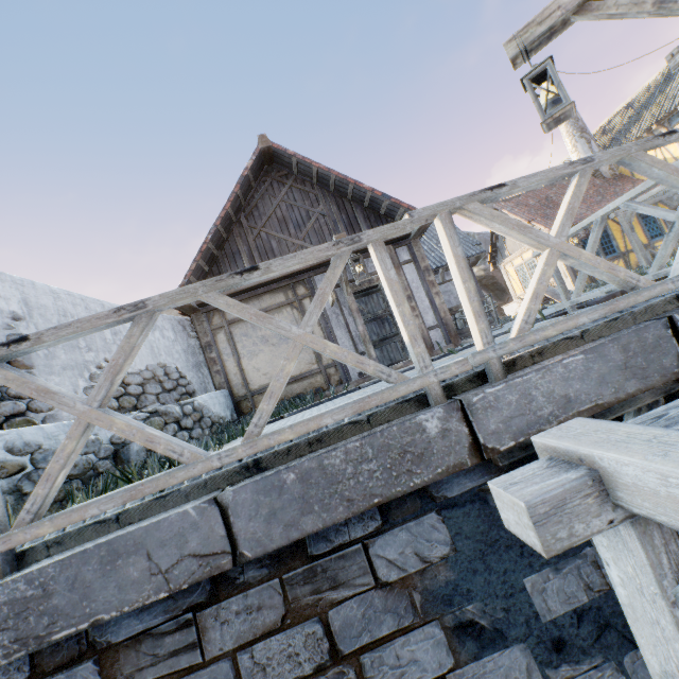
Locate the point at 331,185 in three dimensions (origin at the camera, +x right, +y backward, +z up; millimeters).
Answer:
(-189, -8047, 3659)

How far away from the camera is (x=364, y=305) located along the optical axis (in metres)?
12.4

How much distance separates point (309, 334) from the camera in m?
2.01

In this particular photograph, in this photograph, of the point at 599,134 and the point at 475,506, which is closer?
the point at 475,506

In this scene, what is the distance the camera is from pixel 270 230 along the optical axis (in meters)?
8.07

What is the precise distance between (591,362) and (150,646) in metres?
2.94

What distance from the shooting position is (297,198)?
8258 millimetres

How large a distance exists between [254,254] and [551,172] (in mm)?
6721

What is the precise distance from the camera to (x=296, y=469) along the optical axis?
1835mm

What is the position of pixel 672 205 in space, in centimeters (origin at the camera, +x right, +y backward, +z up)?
(1511, -1542, 610)

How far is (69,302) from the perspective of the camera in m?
4.96

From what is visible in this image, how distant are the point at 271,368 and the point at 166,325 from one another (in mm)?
2423

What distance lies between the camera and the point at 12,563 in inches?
70.7

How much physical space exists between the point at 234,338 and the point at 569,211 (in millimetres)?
7024

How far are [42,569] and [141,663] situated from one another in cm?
72

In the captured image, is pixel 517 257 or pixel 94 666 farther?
pixel 517 257

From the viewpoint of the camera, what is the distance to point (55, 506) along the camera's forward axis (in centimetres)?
322

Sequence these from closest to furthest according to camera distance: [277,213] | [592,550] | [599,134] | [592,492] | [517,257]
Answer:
[592,492] < [592,550] < [277,213] < [517,257] < [599,134]

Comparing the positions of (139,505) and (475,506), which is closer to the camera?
(139,505)

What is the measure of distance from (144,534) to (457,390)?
1897mm

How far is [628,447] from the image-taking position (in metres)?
1.15

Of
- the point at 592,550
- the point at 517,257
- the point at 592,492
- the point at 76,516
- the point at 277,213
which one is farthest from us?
the point at 517,257

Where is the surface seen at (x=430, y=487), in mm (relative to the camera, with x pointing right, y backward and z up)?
(549, -2055, -896)
